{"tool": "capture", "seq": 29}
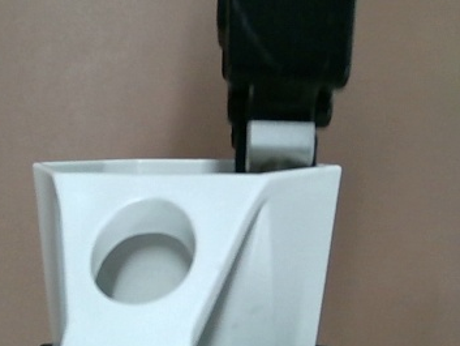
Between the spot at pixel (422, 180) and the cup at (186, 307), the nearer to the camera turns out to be the cup at (186, 307).
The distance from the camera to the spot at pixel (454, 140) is 0.59 m.
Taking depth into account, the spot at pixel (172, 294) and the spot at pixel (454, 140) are 0.54 m apart.
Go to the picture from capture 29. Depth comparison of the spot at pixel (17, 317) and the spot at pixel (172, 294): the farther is the spot at pixel (17, 317).
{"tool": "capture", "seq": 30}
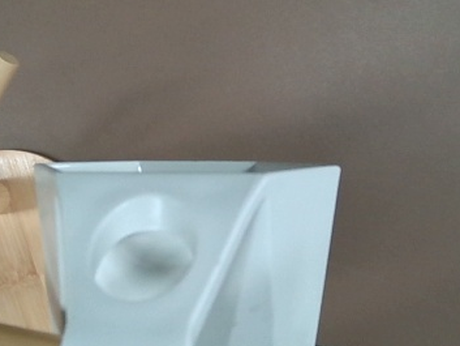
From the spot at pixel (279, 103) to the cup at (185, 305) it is 0.30 m.
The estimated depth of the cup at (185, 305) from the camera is 0.11 m.
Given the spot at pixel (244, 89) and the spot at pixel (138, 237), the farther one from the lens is the spot at pixel (244, 89).
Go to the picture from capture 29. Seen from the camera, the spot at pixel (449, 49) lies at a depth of 0.62 m.
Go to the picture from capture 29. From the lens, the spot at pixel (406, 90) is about 0.59 m away.
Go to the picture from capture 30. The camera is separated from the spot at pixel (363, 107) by 0.41 m.
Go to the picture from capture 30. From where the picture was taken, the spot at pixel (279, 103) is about 0.40 m away.
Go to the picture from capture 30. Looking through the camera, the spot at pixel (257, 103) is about 0.39 m away.
